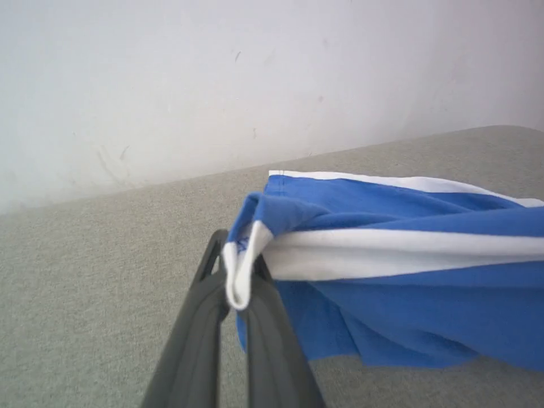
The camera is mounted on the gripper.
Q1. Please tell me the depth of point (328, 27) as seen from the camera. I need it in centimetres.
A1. around 42.6 centimetres

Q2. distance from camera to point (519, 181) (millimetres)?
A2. around 351 millimetres

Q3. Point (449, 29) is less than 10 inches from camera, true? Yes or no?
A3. no

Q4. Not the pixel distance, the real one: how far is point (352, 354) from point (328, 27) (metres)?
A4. around 0.441 metres

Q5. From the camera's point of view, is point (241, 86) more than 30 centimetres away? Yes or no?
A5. yes

